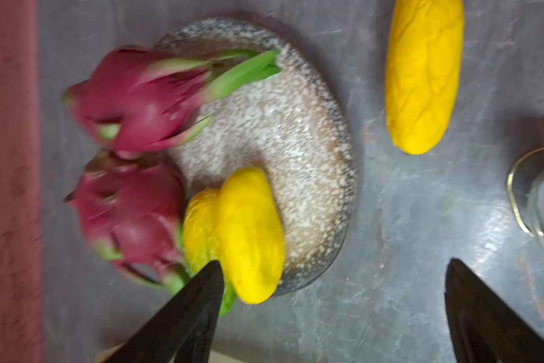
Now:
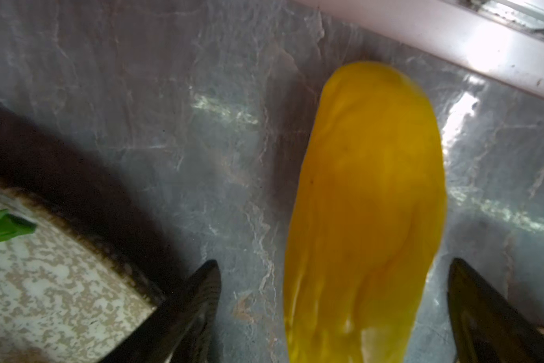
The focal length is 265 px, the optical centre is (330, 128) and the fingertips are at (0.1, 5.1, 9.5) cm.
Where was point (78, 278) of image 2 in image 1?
[290, 103]
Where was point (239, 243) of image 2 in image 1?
[371, 86]
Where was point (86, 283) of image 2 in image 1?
[294, 106]
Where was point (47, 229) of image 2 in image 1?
[286, 69]
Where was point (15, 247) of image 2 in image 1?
[266, 85]
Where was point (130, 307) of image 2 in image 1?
[312, 120]
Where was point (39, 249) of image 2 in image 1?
[277, 85]
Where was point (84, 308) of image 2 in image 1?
[288, 123]
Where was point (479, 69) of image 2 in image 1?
out of view
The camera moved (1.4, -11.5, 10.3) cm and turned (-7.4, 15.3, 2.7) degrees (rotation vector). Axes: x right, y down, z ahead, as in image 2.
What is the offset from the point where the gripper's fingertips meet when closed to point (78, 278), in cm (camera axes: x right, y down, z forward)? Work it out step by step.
Match in image 1: (290, 103)
Lens distortion: small
Corrected for the turn = (290, 103) rotated by (7.4, -15.3, -2.7) degrees = (209, 68)
Shift in y = 68 - 278 = -210 px
Pixels from centre = 68 - 128 = -60 px
Depth = (focal length × move down - pixels from centre × move ahead) / shift = (265 × (-11.5) - (-60) × 10.3) / (-210) = (-3047.5 - (-618)) / (-210) = -2429.5 / (-210) = 11.6 cm
Right of the camera ≈ -11.0 cm
Down from the camera ≈ 6.2 cm
Offset = (right, down, depth) - fingertips = (-11.0, 6.2, 11.6) - (0.1, 5.1, 9.5) = (-11.1, 1.1, 2.1) cm
Between the fingers? no
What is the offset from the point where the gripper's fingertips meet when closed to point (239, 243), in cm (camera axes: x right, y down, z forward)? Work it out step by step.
Match in image 1: (371, 86)
Lens distortion: small
Corrected for the turn = (371, 86) rotated by (7.4, -15.3, -2.7) degrees = (297, 50)
Shift in y = 50 - 243 = -193 px
Pixels from centre = 50 - 128 = -78 px
Depth = (focal length × move down - pixels from centre × move ahead) / shift = (265 × (-11.5) - (-78) × 10.3) / (-193) = (-3047.5 - (-803.4)) / (-193) = -2244.1 / (-193) = 11.6 cm
Right of the camera ≈ -4.0 cm
Down from the camera ≈ 4.7 cm
Offset = (right, down, depth) - fingertips = (-4.0, 4.7, 11.6) - (0.1, 5.1, 9.5) = (-4.1, -0.4, 2.1) cm
Between the fingers? no
